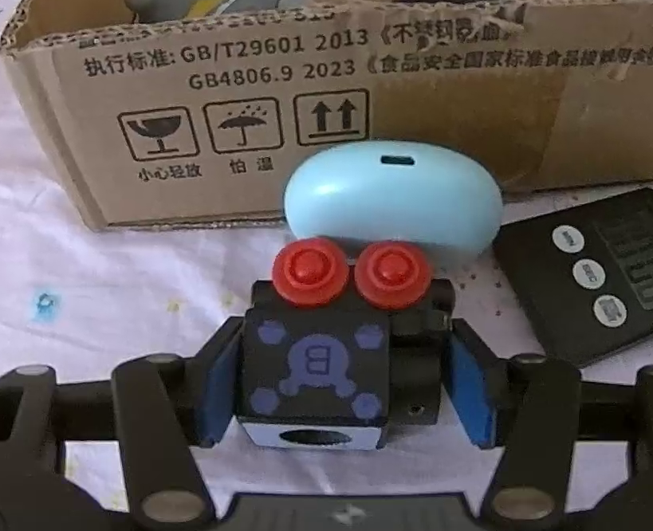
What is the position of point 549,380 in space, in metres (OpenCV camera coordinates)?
(0.037, 0.020, 0.093)

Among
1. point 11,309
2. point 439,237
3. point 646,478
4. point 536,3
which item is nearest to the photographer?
point 646,478

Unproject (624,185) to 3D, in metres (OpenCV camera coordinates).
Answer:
(0.108, -0.027, 0.195)

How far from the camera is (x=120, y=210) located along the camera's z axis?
181mm

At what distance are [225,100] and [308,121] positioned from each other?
0.077 feet

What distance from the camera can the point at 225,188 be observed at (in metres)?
0.176

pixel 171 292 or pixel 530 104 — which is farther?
pixel 171 292

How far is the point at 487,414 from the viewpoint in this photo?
0.104 meters

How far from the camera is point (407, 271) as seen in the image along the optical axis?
0.476 ft

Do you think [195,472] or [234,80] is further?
[234,80]

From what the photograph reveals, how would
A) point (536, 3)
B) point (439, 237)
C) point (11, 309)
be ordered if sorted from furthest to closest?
point (11, 309) → point (439, 237) → point (536, 3)

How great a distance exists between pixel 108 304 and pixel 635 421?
0.491 feet

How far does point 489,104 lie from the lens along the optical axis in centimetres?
15.6

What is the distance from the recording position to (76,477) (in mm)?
145

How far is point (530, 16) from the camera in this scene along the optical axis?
0.132 metres

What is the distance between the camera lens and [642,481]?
6.1 cm

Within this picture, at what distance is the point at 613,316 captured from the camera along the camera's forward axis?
0.160m

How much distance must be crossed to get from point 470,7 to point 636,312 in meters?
0.101

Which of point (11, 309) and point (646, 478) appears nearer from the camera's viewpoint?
point (646, 478)

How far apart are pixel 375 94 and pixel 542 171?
66 millimetres

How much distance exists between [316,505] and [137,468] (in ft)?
0.080

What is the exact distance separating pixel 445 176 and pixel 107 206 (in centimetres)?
10.6

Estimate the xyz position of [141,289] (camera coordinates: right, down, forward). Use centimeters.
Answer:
(-5.8, 0.8, 18.0)
